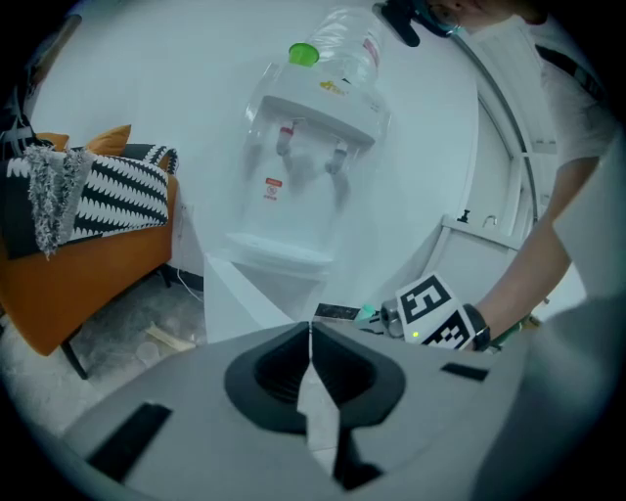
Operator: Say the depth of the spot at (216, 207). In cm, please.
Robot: 53.3 cm.
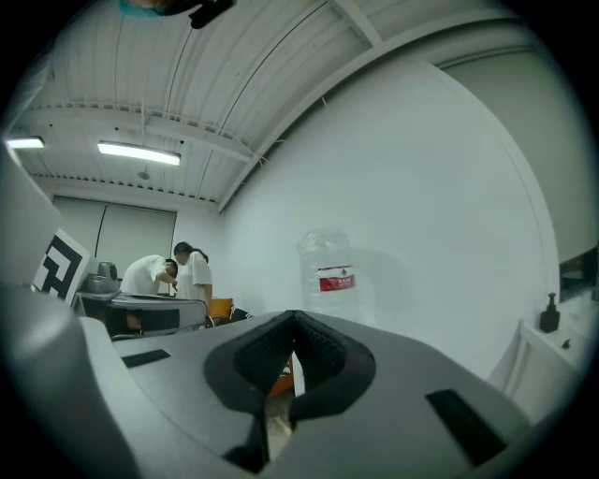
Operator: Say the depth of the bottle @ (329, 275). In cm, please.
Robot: 57.9 cm.
